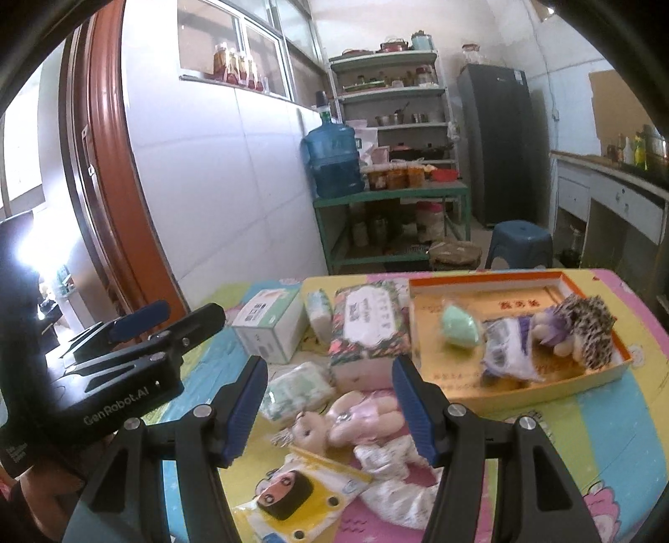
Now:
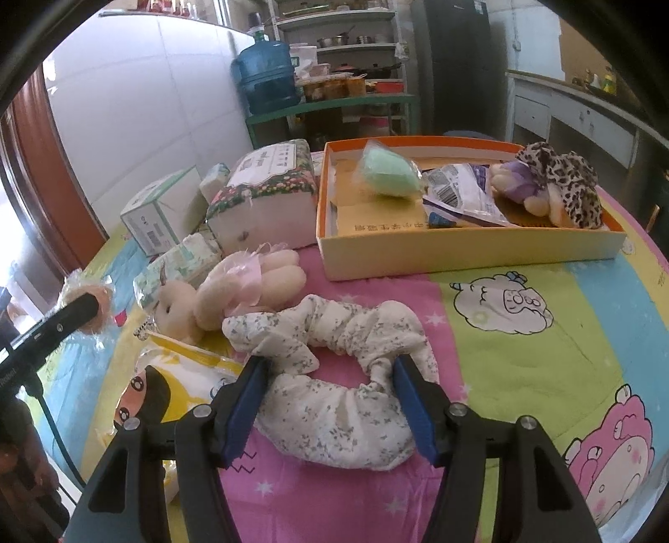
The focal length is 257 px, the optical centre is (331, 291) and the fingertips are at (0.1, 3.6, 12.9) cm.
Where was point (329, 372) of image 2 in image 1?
[414, 477]
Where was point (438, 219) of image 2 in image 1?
[489, 374]
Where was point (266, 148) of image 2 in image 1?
[364, 291]
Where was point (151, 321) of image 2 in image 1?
[289, 437]
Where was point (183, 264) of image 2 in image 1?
[306, 391]
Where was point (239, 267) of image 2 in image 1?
[364, 414]
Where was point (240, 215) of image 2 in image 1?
[356, 366]
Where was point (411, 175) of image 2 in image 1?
[475, 336]
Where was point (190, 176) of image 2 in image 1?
[296, 301]
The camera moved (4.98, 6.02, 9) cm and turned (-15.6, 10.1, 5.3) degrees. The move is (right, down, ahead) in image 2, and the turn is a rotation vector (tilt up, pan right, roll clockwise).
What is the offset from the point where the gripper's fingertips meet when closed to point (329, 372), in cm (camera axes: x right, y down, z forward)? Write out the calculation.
Same point in image 1: (414, 477)
Lens distortion: too large to triangulate
Depth: about 12.5 cm
Right of the camera: about -0.1 cm
Down from the camera: about 4.1 cm
From the fingertips = (right, down, depth) - fingertips = (-0.1, 4.1, 12.5) - (0.1, 3.6, 12.9) = (-0.2, 0.5, -0.4) cm
Between the fingers? yes
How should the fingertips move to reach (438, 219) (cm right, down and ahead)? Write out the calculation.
Same point in image 1: (489, 374)
Lens distortion: too large to triangulate
Depth: about 17.5 cm
Right of the camera: about 8.0 cm
Down from the camera: about -5.4 cm
From the fingertips = (right, down, depth) - fingertips = (8.0, -5.4, 17.5) - (0.1, 3.6, 12.9) = (7.9, -9.0, 4.6) cm
Between the fingers? no
